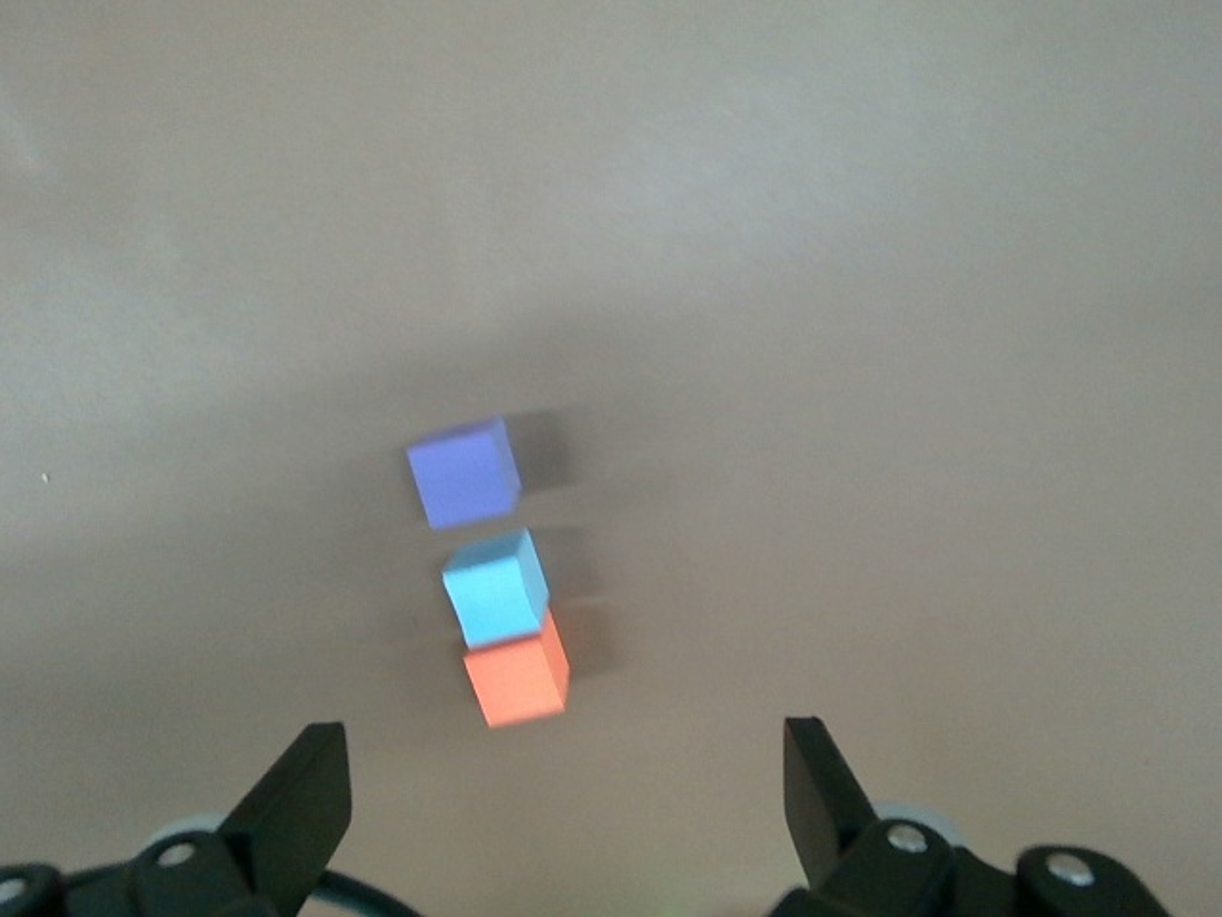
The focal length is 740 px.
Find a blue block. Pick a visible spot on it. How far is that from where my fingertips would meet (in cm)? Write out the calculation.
Where the fingertips would meet: at (567, 730), depth ~ 16.4 cm
Blue block: at (493, 577), depth ~ 54.2 cm
Forward = object depth - fingertip depth = 54.2 - 16.4 = 37.8 cm
Right of the fingertips ~ -7.9 cm
Down from the fingertips ~ 2.5 cm
Total distance = sqrt(forward**2 + right**2 + down**2) = sqrt(37.8**2 + (-7.9)**2 + 2.5**2) = 38.7 cm
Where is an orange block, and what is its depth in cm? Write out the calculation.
Location: (520, 677)
Edge pixels: (477, 691), (566, 657)
Apparent size = sqrt((566 - 477)**2 + (691 - 657)**2) = 95 px
Physical size ~ 7.5 cm
Depth = focal length * physical size / apparent size = 740 * 7.5 / 95 = 58.4 cm
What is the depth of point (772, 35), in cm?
49.3
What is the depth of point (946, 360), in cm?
55.0
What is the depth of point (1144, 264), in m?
0.527
